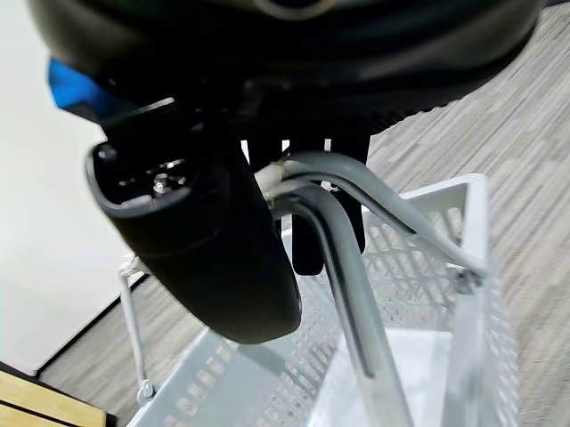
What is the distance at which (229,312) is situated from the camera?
83 mm

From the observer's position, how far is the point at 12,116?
4.181 ft

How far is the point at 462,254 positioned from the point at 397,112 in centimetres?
12.6

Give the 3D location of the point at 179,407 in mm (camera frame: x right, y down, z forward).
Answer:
(-110, 195, 278)

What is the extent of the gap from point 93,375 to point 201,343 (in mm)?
1468

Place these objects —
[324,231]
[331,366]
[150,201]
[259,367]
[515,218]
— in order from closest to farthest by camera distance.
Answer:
[150,201], [324,231], [259,367], [331,366], [515,218]

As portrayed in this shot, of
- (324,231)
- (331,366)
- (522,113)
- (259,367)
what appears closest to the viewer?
(324,231)

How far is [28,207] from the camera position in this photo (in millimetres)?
1396

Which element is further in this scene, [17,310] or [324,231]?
[17,310]

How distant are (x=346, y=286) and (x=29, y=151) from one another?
1.85 m

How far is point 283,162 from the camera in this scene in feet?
0.28

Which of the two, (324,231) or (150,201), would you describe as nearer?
(150,201)

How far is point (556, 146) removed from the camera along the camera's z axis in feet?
2.79

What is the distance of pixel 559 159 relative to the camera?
81.1 centimetres

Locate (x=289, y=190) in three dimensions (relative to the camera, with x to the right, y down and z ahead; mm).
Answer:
(1, -10, 87)

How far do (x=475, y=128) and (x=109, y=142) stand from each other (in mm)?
1399

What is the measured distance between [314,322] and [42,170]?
169.3cm

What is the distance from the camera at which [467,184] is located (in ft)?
0.82

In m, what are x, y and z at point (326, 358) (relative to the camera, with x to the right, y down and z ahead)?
(0.061, 0.199, 0.388)

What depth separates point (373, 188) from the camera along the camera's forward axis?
100 mm

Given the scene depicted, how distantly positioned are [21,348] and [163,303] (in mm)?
932

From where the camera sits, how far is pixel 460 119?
121.9 cm

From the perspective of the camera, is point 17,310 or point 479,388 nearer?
point 479,388
